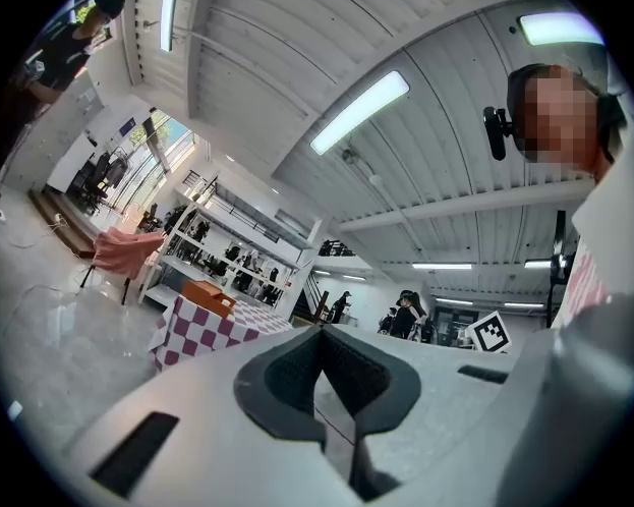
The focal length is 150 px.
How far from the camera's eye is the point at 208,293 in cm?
65.3

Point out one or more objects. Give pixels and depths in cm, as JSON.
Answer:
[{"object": "box", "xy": [209, 293], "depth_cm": 65.7}]

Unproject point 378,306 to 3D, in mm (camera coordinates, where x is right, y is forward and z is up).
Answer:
(2077, 4910, -1834)

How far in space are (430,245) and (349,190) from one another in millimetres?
2091

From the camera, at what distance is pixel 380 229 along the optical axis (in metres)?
3.167

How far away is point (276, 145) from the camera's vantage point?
2.173 m

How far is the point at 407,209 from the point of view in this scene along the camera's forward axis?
7.314ft

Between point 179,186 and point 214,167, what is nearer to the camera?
point 179,186

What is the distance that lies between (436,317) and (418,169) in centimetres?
617.8

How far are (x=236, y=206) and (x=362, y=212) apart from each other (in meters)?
2.337

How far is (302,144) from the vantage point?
199.3 cm

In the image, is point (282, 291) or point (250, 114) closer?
point (250, 114)

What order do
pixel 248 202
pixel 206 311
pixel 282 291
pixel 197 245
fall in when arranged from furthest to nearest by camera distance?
pixel 282 291
pixel 248 202
pixel 197 245
pixel 206 311

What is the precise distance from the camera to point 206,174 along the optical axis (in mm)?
6504

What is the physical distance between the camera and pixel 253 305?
1357 millimetres

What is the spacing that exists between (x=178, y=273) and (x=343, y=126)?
9.822ft

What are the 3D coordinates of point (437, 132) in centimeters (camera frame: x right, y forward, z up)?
(127.1, 111.1, 127.2)

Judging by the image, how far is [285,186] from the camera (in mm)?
2906
